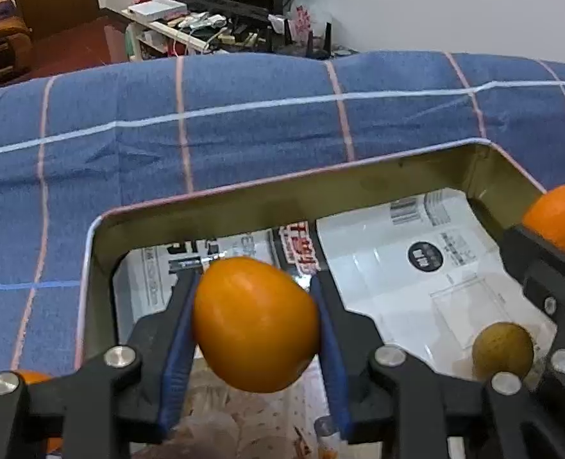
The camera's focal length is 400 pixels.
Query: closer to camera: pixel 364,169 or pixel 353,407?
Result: That's pixel 353,407.
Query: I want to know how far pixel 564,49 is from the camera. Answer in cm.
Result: I'd estimate 70.7 cm.
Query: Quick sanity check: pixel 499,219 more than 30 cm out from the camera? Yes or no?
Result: No.
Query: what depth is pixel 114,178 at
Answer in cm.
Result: 20.3 cm from the camera.
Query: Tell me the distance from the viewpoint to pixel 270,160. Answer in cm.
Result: Roughly 21.1 cm.
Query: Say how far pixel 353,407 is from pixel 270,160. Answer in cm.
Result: I get 15.7 cm.
